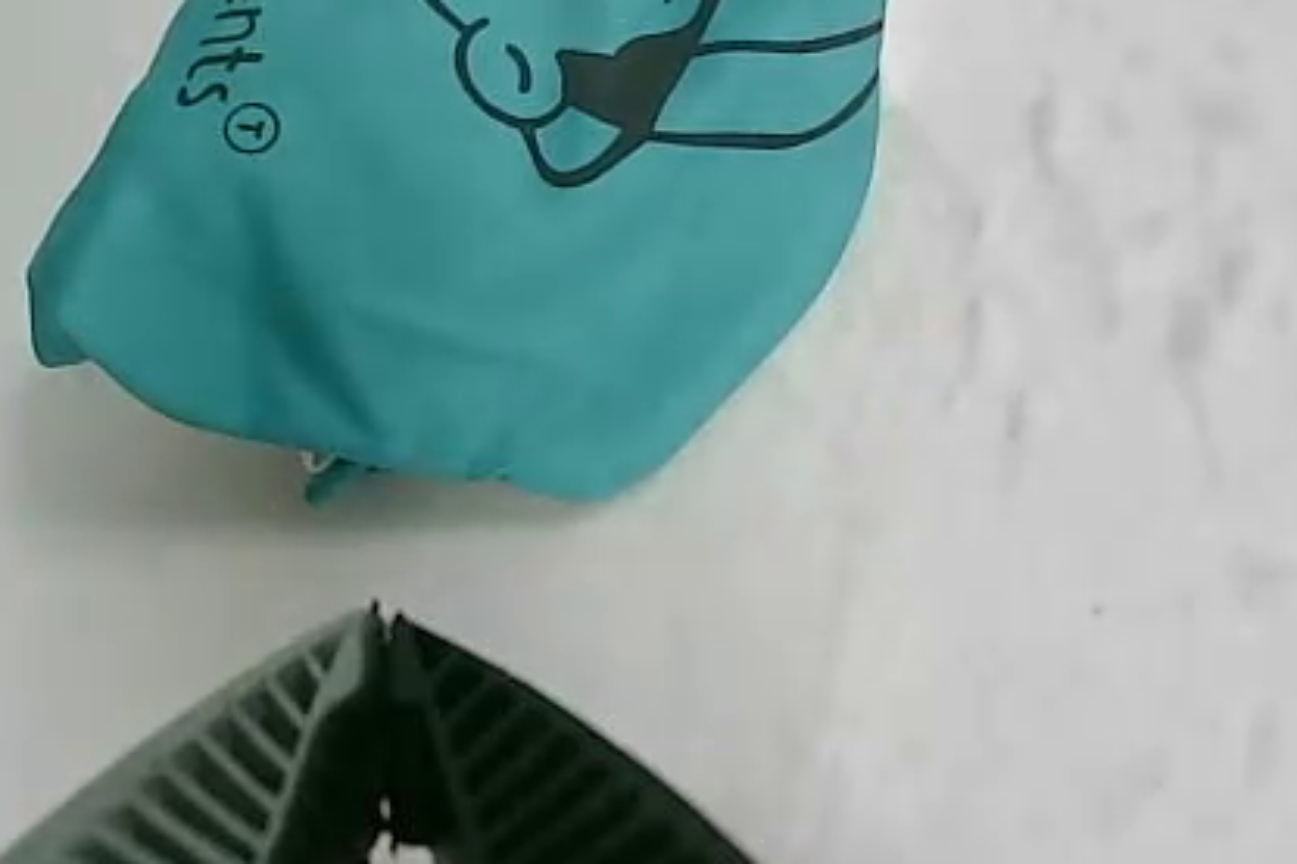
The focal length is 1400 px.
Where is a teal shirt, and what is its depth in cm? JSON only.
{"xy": [487, 157], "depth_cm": 29.7}
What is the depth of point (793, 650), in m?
0.280
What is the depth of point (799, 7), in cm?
29.4
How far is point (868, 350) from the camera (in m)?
0.294
